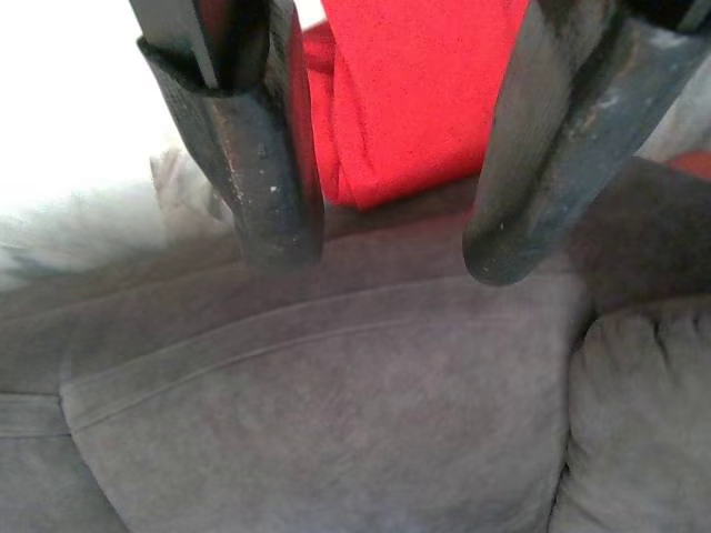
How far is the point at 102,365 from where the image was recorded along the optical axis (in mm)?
430

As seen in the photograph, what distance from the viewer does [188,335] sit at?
43.2 cm

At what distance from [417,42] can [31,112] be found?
56.4cm

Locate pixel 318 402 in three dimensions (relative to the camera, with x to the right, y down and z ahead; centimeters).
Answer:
(-3.6, 11.7, 38.9)

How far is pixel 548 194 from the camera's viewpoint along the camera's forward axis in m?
0.066

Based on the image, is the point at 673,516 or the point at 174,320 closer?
the point at 673,516

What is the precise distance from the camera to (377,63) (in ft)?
1.368

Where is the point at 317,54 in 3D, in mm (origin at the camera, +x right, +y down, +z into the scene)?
(-53, -274, 550)

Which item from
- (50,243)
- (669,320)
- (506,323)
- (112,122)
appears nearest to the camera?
(669,320)

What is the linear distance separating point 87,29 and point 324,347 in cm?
53.6

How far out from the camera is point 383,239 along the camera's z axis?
47.4 centimetres

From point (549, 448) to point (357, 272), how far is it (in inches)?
10.06

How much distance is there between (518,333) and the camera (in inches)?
14.76

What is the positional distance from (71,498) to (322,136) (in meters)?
0.486

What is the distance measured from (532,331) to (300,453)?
23.5 centimetres

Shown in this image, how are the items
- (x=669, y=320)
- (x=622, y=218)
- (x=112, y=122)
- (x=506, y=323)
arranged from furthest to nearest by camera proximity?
(x=112, y=122)
(x=622, y=218)
(x=506, y=323)
(x=669, y=320)

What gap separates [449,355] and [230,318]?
0.215 meters

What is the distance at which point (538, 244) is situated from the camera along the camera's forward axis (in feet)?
0.258

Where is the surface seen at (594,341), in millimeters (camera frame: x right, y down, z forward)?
(182, 54, 336)

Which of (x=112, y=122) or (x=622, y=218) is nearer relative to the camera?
(x=622, y=218)

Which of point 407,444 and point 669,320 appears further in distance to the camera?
point 407,444

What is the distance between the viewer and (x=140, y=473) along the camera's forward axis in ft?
1.372

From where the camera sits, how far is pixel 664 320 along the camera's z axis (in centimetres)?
30.4
